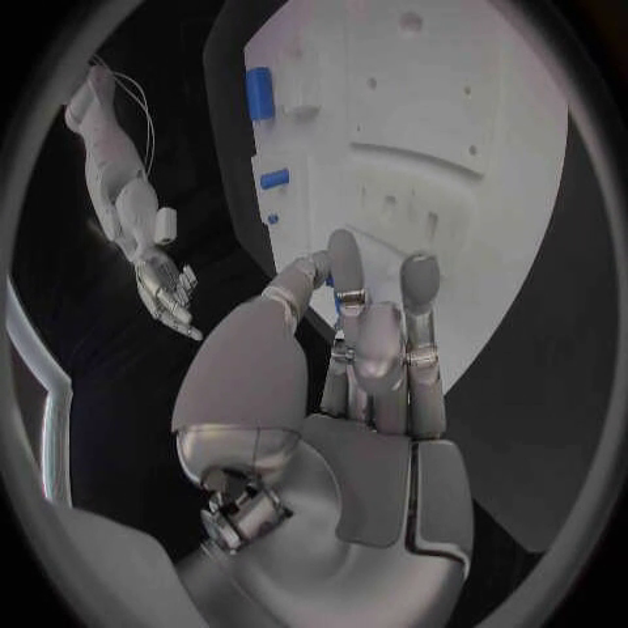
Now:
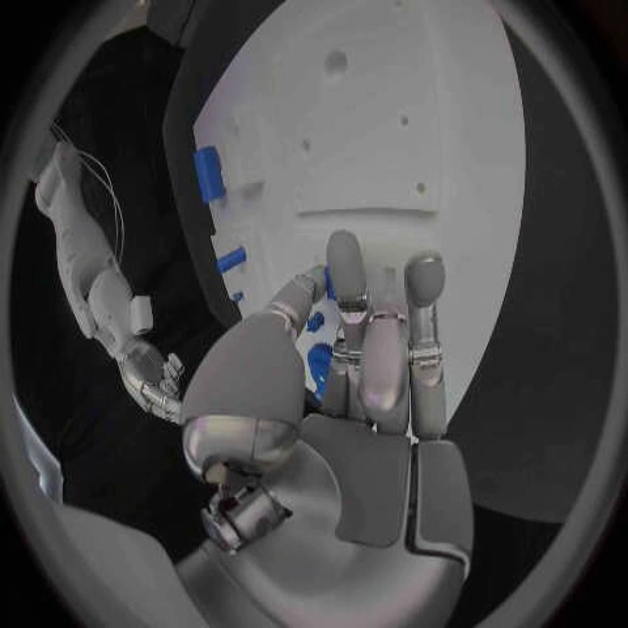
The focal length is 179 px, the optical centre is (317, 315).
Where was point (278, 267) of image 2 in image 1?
[321, 193]
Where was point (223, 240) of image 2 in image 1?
[263, 161]
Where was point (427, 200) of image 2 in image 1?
[476, 163]
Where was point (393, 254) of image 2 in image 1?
[438, 203]
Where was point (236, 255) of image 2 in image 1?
[279, 175]
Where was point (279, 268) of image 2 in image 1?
[322, 195]
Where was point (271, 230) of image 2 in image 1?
[320, 157]
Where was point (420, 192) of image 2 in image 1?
[472, 154]
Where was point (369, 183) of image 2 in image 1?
[427, 134]
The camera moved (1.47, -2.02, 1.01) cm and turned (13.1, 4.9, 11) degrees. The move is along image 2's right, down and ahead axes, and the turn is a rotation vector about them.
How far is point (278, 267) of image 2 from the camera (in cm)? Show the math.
In image 1: (321, 193)
Lens distortion: too large to triangulate
Depth by eye ~ 19.6 cm
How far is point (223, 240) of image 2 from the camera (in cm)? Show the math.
In image 1: (263, 161)
Lens distortion: too large to triangulate
Depth by eye ~ 24.6 cm
